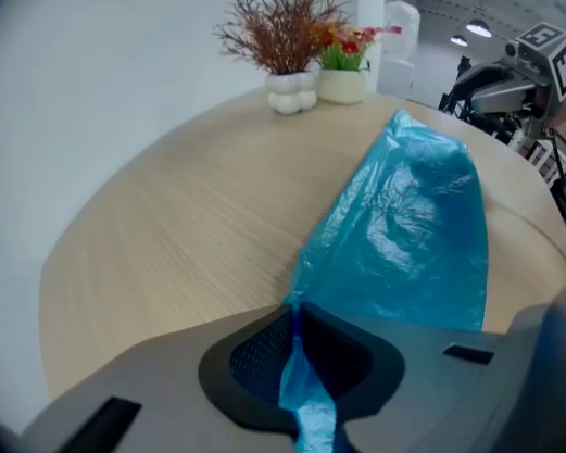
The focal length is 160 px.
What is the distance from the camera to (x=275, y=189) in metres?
0.17

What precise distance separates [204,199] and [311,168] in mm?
128

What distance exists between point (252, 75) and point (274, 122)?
423mm

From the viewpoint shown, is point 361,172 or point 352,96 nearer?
point 361,172

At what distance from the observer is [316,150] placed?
209mm

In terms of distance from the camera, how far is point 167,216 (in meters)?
0.17

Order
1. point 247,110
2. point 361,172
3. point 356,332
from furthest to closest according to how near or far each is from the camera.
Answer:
point 247,110, point 361,172, point 356,332

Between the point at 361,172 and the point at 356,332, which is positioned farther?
the point at 361,172

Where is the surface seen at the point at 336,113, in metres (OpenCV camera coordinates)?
(0.108, -0.238, 0.289)

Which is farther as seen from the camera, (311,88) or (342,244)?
(311,88)

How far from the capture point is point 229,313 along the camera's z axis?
107 millimetres

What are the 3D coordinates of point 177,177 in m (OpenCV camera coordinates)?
(-0.155, -0.070, 0.214)

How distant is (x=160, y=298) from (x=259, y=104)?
0.46 metres

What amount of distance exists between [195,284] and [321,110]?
38.5cm

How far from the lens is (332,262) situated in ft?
0.40

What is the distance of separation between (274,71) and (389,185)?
0.970ft

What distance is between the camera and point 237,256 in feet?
0.43

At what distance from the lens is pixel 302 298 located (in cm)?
11.6

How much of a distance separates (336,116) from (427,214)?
0.26 metres

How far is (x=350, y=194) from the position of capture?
0.484 feet

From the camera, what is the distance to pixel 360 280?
11.4cm

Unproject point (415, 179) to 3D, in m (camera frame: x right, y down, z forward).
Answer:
(0.147, -0.052, 0.145)

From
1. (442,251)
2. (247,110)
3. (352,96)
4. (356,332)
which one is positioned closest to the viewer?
(356,332)
